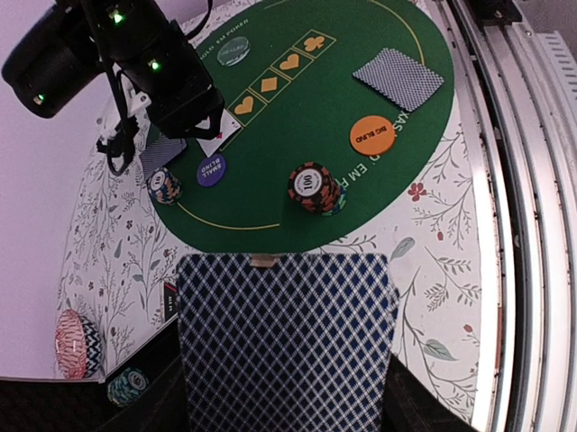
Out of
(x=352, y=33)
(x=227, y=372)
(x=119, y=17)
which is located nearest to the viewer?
(x=227, y=372)

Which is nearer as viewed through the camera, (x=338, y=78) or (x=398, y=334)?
(x=398, y=334)

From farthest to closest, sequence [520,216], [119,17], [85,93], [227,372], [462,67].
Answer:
[85,93]
[462,67]
[520,216]
[119,17]
[227,372]

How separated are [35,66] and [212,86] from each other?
0.15m

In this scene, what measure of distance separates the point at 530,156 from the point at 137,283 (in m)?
0.51

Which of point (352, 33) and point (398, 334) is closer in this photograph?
point (398, 334)

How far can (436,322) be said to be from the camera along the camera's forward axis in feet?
0.77

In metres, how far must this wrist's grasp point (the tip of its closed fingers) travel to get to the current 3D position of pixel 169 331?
0.27

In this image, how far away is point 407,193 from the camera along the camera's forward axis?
0.28 meters

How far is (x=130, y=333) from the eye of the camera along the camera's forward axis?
379mm

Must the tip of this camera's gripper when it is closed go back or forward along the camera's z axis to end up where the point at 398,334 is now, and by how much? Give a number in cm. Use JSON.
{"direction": "forward", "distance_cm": 15.1}

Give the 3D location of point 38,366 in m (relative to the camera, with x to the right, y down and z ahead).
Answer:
(-0.500, 0.313, 0.425)

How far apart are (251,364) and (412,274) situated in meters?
0.22

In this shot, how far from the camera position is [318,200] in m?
0.27

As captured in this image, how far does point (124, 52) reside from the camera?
18.6 centimetres

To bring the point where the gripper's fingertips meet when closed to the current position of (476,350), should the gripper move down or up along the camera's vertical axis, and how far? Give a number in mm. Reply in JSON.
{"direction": "down", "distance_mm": 67}

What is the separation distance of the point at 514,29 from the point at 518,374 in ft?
1.29

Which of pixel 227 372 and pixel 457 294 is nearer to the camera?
pixel 227 372

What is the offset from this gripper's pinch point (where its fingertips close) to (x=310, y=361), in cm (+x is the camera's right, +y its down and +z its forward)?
(0.6, -1.5, -2.5)

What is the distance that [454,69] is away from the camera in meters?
0.29

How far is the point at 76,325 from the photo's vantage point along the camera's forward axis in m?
0.39

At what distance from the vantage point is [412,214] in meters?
0.27

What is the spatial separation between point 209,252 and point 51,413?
0.971ft

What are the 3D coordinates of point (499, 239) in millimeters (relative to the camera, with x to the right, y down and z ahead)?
(205, 27, 246)

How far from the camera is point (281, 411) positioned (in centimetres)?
6.7

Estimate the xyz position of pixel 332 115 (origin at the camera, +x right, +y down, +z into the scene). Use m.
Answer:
(0.053, -0.111, 0.341)

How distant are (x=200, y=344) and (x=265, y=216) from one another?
268 millimetres
